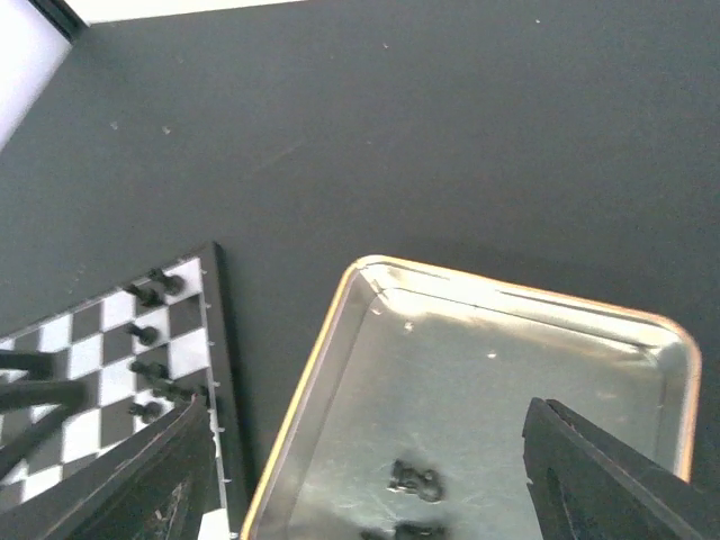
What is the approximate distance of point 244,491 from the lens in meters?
0.272

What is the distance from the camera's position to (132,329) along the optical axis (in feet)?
1.068

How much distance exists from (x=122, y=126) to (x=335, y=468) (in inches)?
17.92

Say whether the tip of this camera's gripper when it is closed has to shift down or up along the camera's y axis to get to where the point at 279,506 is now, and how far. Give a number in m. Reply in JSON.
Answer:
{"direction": "down", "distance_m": 0.100}

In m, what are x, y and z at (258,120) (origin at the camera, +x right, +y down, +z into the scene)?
(-0.097, -0.150, 0.437)

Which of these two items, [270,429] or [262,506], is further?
[270,429]

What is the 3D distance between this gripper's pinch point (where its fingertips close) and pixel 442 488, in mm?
186

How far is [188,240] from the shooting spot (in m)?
0.397

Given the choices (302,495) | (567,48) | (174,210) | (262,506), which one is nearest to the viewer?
(262,506)

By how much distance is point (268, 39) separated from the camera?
0.492m

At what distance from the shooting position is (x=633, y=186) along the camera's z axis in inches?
11.60

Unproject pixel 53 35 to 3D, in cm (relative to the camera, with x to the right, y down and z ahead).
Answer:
(-46.9, -36.6, 67.6)

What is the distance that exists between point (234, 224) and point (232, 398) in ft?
0.514

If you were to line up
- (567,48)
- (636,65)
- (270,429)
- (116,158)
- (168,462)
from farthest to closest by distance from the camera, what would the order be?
(116,158) → (567,48) → (636,65) → (270,429) → (168,462)

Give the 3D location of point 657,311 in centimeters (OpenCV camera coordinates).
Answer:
(17.9, 2.4, 25.8)

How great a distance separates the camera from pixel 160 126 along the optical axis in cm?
48.4

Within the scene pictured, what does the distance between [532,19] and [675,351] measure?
313 millimetres

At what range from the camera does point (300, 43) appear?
0.471 metres

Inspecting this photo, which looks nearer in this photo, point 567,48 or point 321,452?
point 321,452

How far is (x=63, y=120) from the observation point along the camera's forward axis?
554 mm

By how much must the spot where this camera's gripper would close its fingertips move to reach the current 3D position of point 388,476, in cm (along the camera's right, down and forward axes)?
(1.7, 8.9, 16.6)

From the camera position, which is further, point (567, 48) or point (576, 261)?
point (567, 48)

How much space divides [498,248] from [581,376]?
98 millimetres

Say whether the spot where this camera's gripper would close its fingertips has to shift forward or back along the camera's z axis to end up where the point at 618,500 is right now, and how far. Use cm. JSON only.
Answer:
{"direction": "back", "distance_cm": 3.5}

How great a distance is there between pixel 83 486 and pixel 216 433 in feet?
0.830

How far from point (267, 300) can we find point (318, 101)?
0.205m

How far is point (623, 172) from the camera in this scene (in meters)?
0.301
